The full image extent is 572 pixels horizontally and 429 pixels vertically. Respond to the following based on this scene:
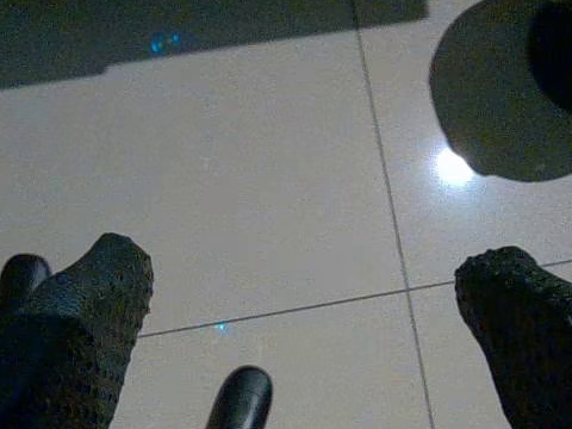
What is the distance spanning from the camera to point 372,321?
0.646 m

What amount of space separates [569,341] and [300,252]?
58.4cm

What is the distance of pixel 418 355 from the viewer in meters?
0.644

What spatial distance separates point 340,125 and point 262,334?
30.5 centimetres

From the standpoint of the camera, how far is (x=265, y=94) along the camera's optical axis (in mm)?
672

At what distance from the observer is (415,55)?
2.274 feet

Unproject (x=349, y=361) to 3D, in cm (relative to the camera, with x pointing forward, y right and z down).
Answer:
(63.6, 8.4, 19.6)

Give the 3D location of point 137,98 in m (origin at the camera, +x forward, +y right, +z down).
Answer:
(0.655, -0.204, -0.159)

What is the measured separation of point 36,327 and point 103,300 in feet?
0.038

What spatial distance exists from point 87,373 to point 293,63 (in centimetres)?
65.6

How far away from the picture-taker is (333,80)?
681 millimetres

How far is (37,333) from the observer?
6.4cm

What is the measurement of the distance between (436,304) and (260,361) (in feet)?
0.824

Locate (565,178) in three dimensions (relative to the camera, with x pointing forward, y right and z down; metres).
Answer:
(0.686, 0.395, -0.052)

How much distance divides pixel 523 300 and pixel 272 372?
0.582 metres

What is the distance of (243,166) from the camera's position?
0.658m

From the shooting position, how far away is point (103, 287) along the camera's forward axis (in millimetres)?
76

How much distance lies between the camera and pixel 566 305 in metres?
0.071
